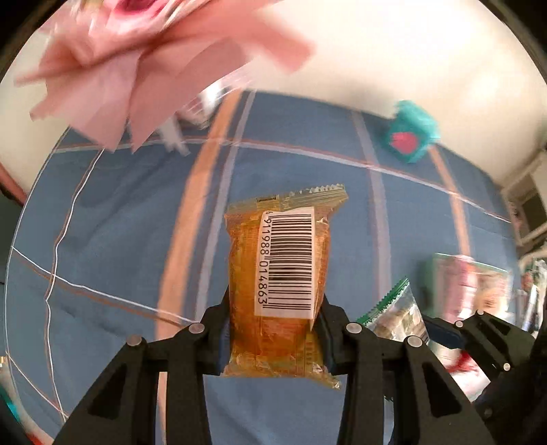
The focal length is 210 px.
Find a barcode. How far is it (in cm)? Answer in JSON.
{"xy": [285, 277], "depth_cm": 8.1}
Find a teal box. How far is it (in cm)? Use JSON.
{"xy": [413, 130], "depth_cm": 24.6}
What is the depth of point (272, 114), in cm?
26.9
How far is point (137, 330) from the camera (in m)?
0.149
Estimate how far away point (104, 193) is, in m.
0.194
